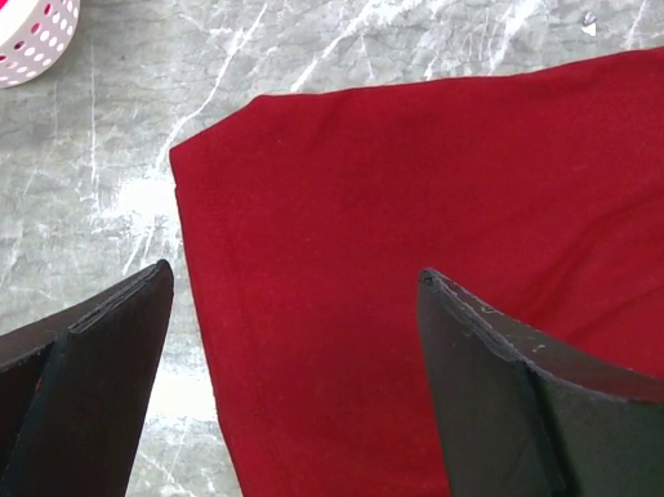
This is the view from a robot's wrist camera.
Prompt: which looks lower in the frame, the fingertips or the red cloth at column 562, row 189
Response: the fingertips

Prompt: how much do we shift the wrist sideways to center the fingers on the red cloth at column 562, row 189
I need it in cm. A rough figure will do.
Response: right by 16cm

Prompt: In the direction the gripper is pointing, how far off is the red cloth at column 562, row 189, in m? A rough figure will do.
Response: about 0.13m

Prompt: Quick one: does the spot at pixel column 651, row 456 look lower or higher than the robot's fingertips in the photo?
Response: lower

